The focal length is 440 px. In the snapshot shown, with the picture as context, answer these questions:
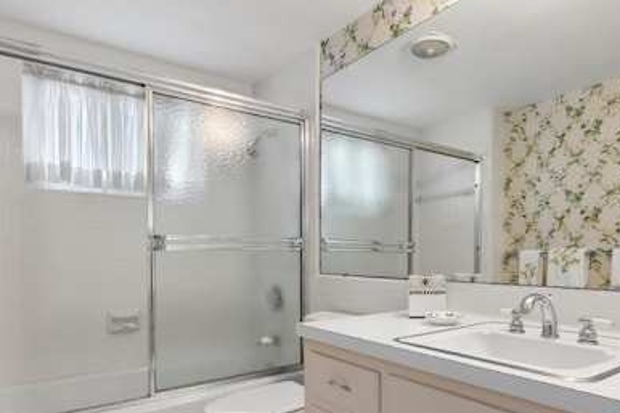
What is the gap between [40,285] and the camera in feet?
7.98

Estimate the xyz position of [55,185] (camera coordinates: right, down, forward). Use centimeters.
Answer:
(-125, -10, 238)

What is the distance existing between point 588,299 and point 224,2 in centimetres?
195

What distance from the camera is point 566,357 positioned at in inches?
42.3

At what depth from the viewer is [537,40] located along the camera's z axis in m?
1.47

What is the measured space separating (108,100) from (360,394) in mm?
1992

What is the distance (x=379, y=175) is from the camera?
214 cm

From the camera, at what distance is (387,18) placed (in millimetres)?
2043

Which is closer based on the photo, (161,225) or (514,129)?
(514,129)

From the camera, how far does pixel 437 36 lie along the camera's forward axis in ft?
5.96

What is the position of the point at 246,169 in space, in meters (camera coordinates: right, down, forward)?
(-0.34, -0.20, 2.56)

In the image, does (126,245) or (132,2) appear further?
(126,245)

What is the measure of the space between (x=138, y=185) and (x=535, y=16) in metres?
2.11

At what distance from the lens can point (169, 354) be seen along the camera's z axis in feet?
7.42

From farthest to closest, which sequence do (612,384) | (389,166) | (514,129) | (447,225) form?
(389,166), (447,225), (514,129), (612,384)

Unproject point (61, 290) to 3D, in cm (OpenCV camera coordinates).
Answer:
(-129, 45, 248)

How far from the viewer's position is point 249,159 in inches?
101

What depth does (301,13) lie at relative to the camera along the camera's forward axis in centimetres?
220

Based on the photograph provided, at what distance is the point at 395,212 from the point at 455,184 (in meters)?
0.40

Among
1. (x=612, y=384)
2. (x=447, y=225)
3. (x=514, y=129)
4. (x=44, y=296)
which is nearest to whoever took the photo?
(x=612, y=384)

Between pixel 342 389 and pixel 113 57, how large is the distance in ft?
7.63

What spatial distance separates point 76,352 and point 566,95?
2607 mm

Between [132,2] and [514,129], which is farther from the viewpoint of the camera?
[132,2]
